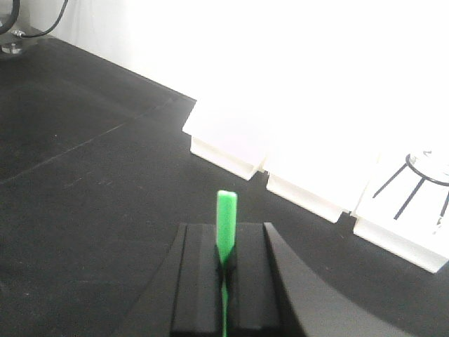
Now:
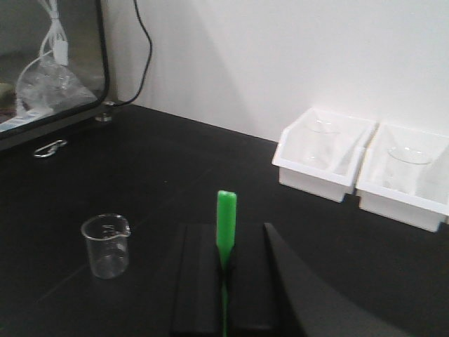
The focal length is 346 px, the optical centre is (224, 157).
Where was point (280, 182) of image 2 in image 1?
[191, 150]
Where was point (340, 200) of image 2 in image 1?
[248, 178]
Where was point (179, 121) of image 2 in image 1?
[102, 65]
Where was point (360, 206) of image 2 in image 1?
[267, 187]
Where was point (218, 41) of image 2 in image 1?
out of view
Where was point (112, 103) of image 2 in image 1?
[20, 33]
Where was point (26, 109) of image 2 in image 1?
out of view
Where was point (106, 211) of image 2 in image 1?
out of view
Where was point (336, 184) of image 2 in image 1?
[244, 161]
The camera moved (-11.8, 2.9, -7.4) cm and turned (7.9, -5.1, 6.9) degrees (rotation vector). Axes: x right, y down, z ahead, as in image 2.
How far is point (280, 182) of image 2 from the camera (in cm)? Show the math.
In image 1: (191, 150)
Lens distortion: small
Corrected for the turn = (191, 150) rotated by (-7.9, 5.1, -6.9) degrees = (224, 200)
Parallax in x = 224 - 280 = -56 px
Pixels from centre = 224 - 224 = 0 px
Depth = (focal length · move right - pixels from centre · move ahead) / parallax = (346 · (-11.8) - 0 · (-7.4)) / (-56) = (-4082.8 - 0) / (-56) = -4082.8 / (-56) = 72.9 cm
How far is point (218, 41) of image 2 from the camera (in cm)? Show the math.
In image 1: out of view, so can't triangulate
Estimated depth ≈ 92.0 cm
